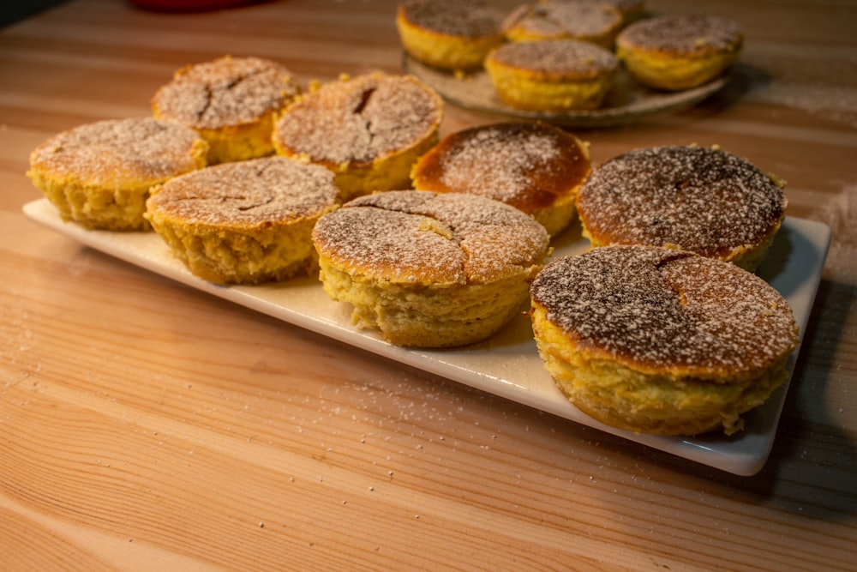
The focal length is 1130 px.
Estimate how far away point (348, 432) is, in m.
0.37
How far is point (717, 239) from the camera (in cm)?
38.5
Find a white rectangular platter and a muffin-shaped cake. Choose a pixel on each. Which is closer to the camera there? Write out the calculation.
White rectangular platter: at (504, 349), depth ≈ 37.6 cm
Muffin-shaped cake: at (662, 339), depth ≈ 32.9 cm
Depths: 32.9 < 37.6
Answer: muffin-shaped cake
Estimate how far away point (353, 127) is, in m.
0.47
